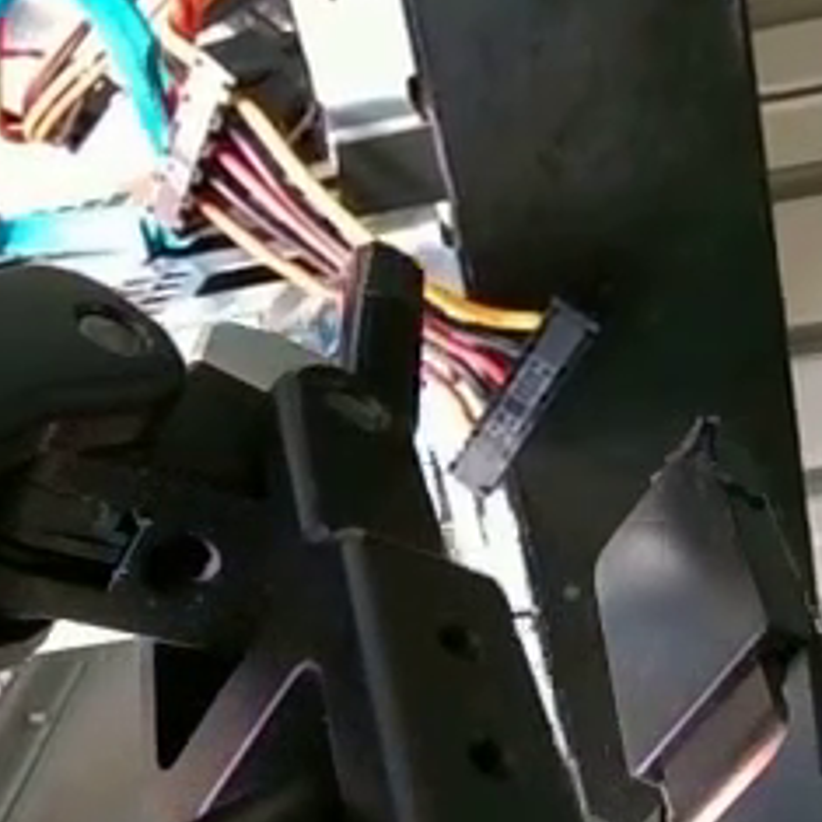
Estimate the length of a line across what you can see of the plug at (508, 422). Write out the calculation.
Actual span ≈ 2.4 cm
Endpoints: (466, 489), (579, 311)
Span in pixels = √((579 − 466)² + (489 − 311)²) = 211 px
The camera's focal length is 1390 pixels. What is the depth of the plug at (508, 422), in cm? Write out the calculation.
Distance = focal length × actual span / span in pixels = 1390 × 2.4 / 211 = 15.8 cm
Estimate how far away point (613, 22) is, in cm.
14.7
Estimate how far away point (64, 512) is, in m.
0.108
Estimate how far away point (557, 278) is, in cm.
16.0
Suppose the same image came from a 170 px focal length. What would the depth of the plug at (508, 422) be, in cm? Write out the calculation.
Distance = focal length × actual span / span in pixels = 170 × 2.4 / 211 = 1.9 cm
